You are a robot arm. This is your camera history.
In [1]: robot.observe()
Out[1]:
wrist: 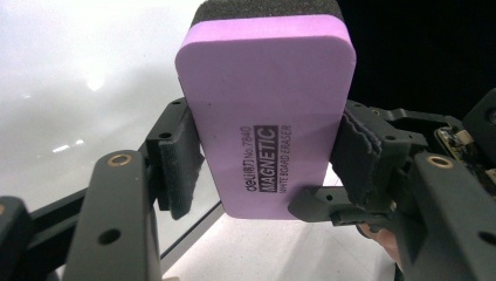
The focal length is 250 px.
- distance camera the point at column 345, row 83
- Roughly 8.3 centimetres from the viewpoint.
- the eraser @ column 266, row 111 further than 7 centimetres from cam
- yes
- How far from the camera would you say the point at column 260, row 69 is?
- Depth: 8.0 centimetres.
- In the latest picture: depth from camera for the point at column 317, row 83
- The depth is 8.2 centimetres.
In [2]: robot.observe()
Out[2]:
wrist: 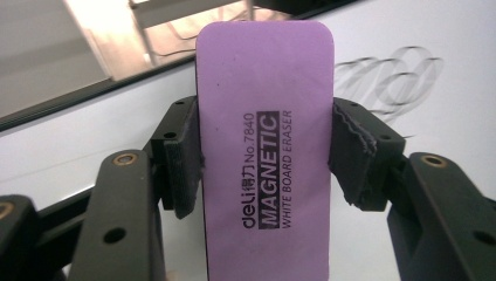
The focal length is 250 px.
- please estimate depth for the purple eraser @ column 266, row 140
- Close to 10.4 centimetres.
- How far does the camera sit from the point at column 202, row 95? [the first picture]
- Depth: 9.0 centimetres.
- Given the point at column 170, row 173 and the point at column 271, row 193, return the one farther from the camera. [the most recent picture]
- I'd go with the point at column 271, row 193.
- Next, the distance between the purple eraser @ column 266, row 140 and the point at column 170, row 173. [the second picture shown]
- My estimate is 4.1 centimetres.
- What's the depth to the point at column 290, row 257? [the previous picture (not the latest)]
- Around 24.8 centimetres.
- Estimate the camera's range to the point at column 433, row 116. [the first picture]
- The camera is 17.0 centimetres from the point at column 433, row 116.
